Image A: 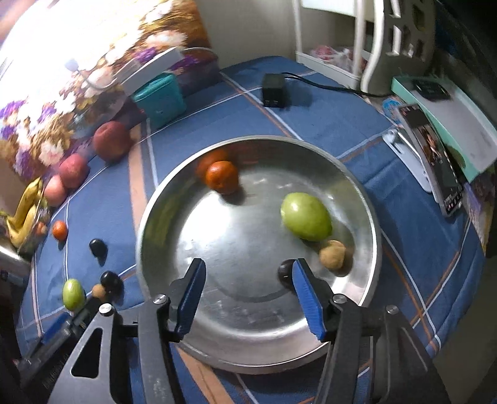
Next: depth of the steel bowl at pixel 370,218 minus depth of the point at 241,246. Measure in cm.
-4.3 cm

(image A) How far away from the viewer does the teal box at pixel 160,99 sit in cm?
26.1 cm

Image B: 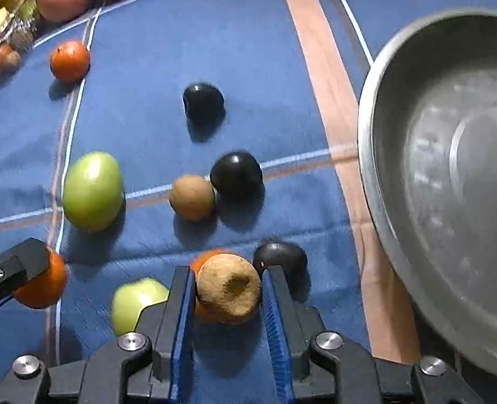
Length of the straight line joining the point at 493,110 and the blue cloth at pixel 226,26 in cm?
21.2 cm

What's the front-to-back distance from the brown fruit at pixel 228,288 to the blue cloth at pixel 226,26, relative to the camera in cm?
13.6 cm

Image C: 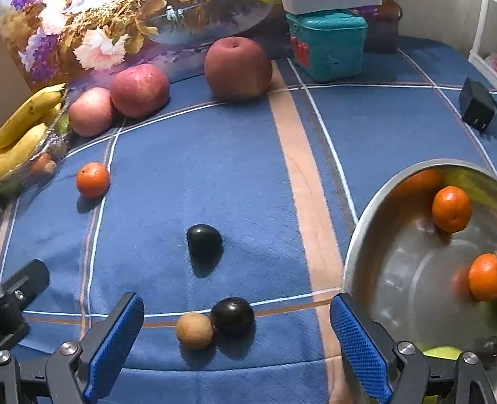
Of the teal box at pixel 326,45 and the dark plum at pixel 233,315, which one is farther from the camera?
the teal box

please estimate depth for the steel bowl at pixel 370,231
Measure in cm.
15.3 cm

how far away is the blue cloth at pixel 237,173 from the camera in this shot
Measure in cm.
22.7 cm

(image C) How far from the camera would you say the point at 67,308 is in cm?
18.5 cm

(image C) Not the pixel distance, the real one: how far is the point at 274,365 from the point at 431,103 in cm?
33.4 cm

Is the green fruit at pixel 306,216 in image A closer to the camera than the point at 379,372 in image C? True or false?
false

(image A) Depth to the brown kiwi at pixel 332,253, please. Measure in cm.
15.1 cm

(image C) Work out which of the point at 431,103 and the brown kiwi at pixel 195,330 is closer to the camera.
the brown kiwi at pixel 195,330

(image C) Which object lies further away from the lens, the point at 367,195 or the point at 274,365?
the point at 367,195

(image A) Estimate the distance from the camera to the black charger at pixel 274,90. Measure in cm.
24.8 cm

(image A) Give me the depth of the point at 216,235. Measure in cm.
19.8 cm

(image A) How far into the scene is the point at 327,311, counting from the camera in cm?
6.7 cm

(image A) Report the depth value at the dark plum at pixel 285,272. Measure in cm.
15.3 cm

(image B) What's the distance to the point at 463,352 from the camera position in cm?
11.9 cm

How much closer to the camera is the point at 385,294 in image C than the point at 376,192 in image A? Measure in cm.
3.3 cm

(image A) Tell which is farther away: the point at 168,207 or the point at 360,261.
the point at 168,207

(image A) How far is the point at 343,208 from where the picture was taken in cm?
17.7 cm

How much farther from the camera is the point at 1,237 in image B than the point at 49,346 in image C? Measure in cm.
6.9 cm

